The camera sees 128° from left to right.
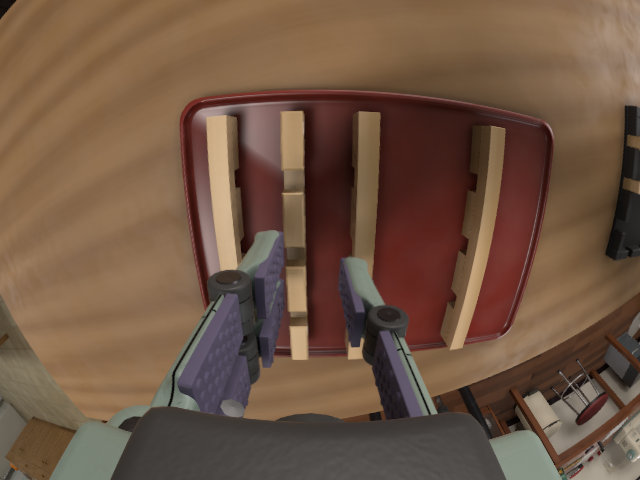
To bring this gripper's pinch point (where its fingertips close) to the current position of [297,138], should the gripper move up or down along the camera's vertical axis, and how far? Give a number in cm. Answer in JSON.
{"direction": "up", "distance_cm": 7.8}

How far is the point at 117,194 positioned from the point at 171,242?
0.060 m

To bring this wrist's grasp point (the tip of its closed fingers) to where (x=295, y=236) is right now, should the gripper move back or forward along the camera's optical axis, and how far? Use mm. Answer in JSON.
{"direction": "forward", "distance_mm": 36}

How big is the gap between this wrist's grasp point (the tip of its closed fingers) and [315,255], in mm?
68

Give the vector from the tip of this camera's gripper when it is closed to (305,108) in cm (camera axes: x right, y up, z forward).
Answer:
(-0.5, 10.4, 3.3)

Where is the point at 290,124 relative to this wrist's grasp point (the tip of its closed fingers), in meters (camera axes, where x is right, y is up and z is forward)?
(-0.012, 0.085, 0.014)

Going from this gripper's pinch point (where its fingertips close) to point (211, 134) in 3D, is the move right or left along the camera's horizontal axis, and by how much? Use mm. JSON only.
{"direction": "left", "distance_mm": 56}

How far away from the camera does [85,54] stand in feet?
0.454

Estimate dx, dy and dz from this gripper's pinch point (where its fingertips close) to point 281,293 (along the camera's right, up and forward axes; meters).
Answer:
(-0.015, -0.003, 0.007)

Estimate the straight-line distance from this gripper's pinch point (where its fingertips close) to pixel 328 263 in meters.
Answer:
0.071

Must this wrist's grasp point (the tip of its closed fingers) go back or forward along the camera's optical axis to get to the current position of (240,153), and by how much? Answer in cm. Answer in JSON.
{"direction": "forward", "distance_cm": 4.1}

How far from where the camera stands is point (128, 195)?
18.2 cm

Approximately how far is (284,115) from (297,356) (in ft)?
0.536

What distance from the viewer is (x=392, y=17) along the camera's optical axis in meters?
0.144

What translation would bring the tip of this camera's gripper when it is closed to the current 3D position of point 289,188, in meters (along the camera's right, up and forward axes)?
(-0.014, 0.054, 0.039)

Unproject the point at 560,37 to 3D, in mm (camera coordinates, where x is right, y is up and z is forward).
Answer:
(205, 173, 138)

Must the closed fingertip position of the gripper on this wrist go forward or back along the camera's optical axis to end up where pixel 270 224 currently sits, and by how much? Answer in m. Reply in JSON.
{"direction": "forward", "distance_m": 0.059}

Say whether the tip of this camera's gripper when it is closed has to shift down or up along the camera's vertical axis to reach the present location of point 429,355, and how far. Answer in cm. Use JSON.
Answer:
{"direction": "down", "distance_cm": 8.5}

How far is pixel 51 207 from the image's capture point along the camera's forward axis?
181 mm
